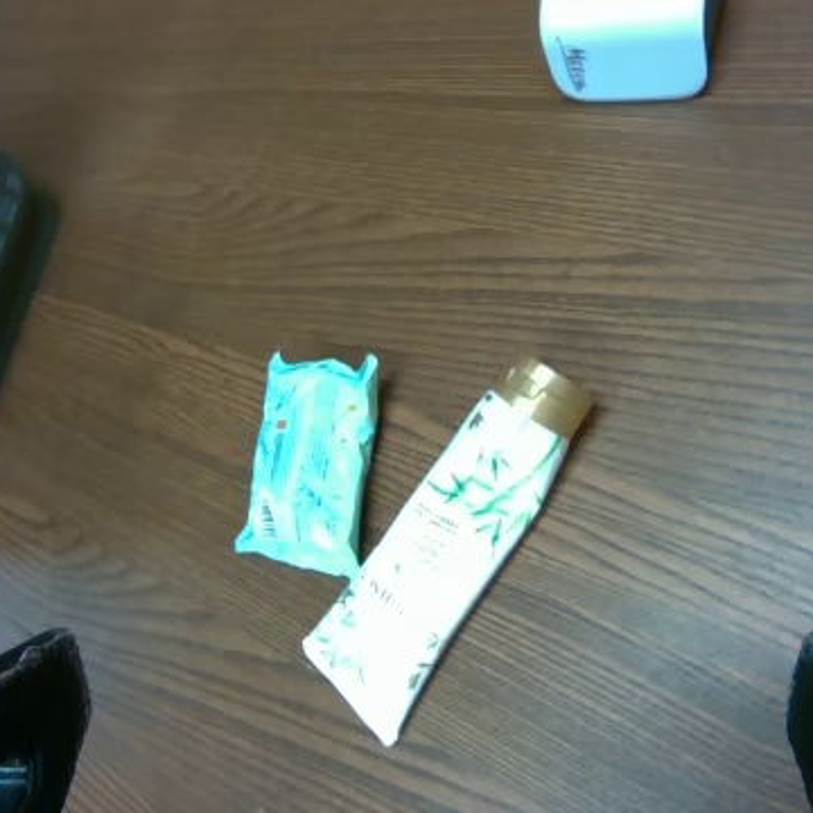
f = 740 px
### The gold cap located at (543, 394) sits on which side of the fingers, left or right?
Right

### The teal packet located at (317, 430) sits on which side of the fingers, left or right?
Left

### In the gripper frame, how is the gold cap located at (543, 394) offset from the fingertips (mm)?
52 millimetres to the right; 75 millimetres down; 261 millimetres forward

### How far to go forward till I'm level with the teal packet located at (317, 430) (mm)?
314 millimetres

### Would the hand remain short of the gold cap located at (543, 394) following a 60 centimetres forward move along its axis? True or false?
False

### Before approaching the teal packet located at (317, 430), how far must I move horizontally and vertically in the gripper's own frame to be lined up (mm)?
71 millimetres to the left; 122 millimetres down

